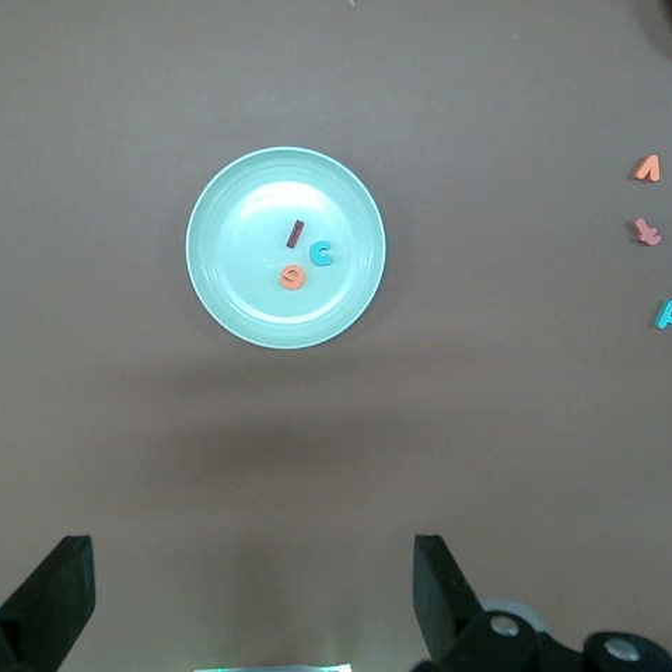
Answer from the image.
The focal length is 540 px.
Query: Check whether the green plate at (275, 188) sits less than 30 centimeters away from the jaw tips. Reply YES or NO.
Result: NO
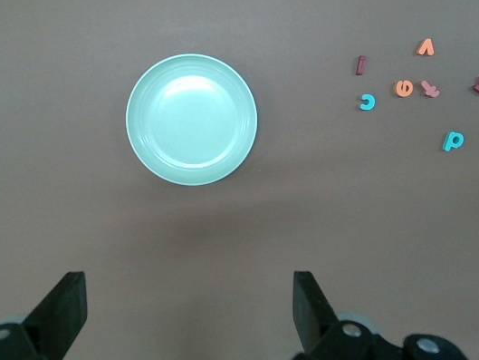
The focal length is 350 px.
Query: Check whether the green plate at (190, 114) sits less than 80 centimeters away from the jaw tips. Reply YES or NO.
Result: YES
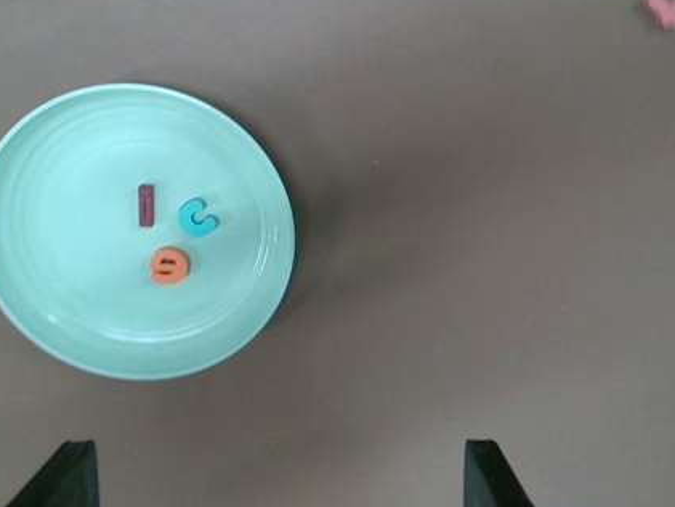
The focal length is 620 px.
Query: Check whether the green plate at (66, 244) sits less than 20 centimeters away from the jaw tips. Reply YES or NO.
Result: NO
